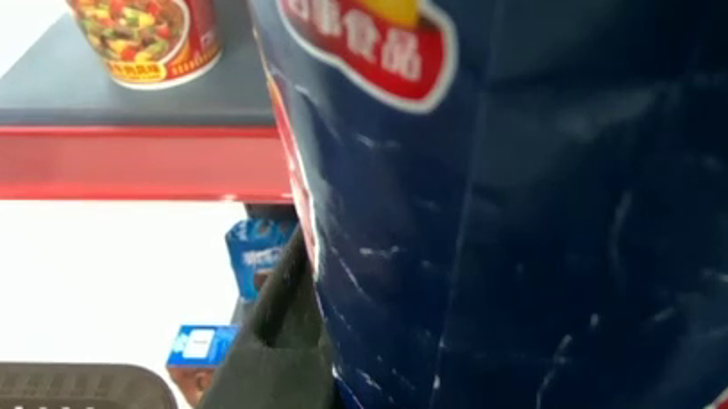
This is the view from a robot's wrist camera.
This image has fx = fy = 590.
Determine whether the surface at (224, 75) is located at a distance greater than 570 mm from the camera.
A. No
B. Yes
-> A. No
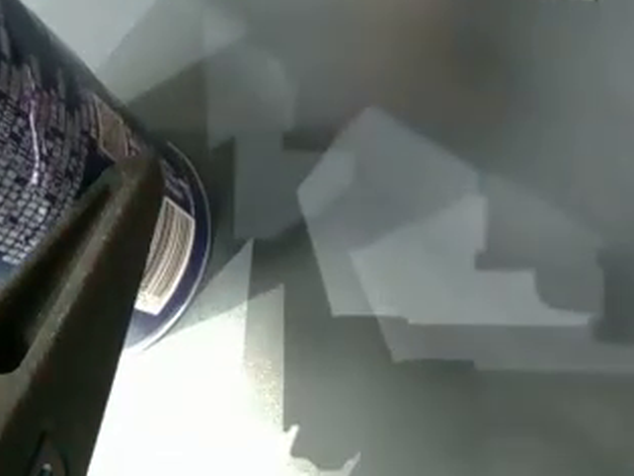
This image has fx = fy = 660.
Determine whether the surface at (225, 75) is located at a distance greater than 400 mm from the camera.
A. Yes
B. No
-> B. No
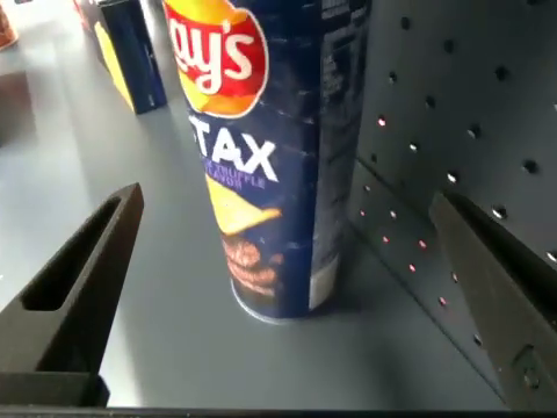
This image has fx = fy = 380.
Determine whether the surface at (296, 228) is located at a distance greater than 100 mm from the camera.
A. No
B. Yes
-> B. Yes
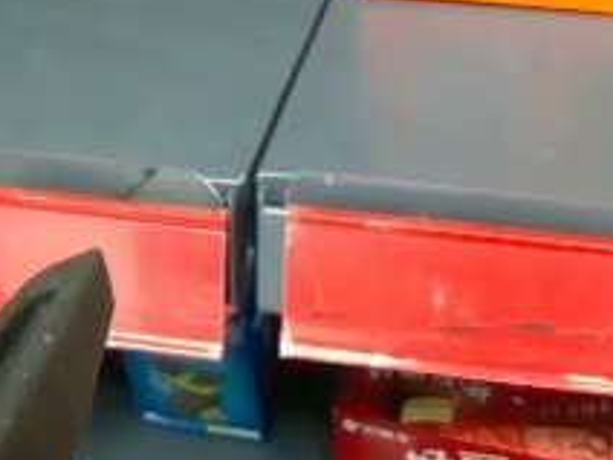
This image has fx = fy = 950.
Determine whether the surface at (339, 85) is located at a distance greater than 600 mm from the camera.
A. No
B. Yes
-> A. No
